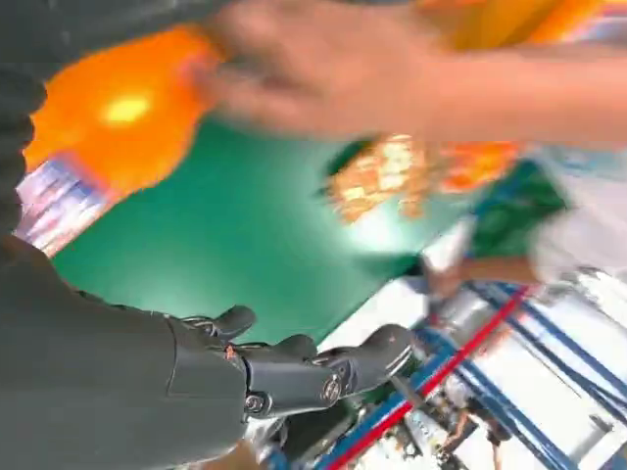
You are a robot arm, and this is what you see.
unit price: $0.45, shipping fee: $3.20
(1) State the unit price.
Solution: $0.45
(2) Find the depth of the spot at pixel <84, 112>. Answer in centimeters. No need to be exact.
Solution: about 20 cm
(3) How far off is the spot at pixel <280, 433> from whoever took this picture? Answer in centimeters. No need to be exact.
Solution: about 107 cm
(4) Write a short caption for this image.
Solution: A robotic hand and a human arm over a green surface.
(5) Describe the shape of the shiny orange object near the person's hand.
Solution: It looks rounded, with a smooth curved outline.
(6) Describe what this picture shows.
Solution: A blurry, tilted view shows a dark robotic hand near a green surface, with a person's bare arm reaching toward a shiny orange object and other colorful items around it.
